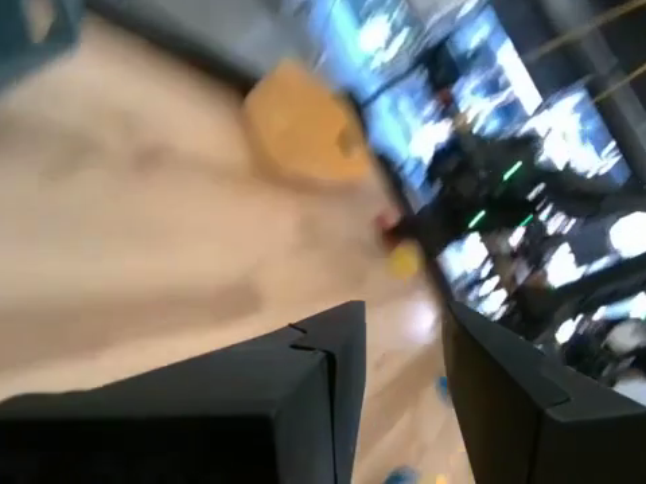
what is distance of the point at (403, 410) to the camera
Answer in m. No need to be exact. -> 0.4 m
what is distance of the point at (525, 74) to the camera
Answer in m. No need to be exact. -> 4.0 m
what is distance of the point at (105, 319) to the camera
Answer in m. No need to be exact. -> 0.2 m
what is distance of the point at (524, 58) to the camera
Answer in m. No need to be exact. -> 4.0 m
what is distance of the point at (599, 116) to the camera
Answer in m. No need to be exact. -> 3.7 m
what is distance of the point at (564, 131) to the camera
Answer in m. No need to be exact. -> 3.8 m
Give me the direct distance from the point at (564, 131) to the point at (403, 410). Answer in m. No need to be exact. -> 4.2 m
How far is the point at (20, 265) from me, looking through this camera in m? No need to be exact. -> 0.2 m
